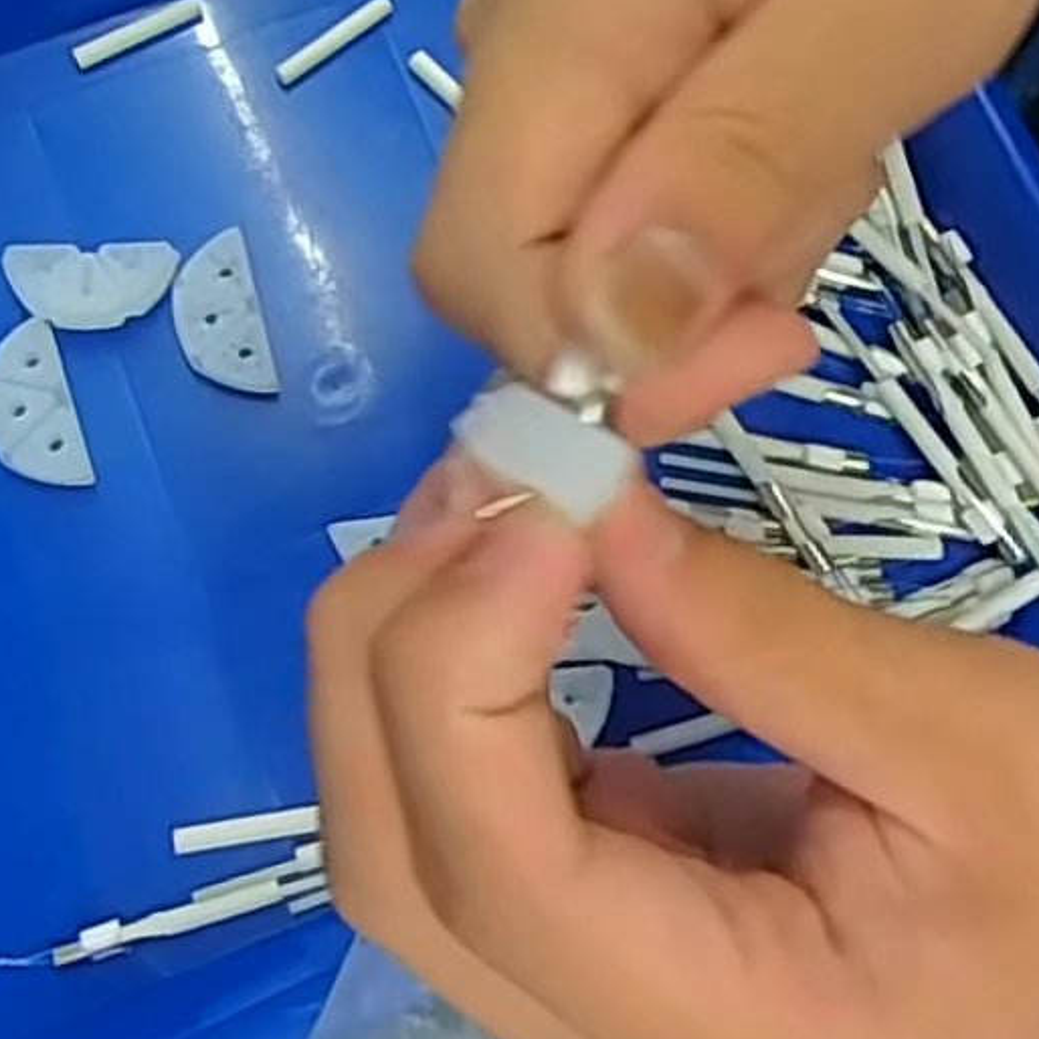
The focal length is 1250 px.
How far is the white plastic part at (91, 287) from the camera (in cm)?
28.7
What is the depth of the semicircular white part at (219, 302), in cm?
28.9
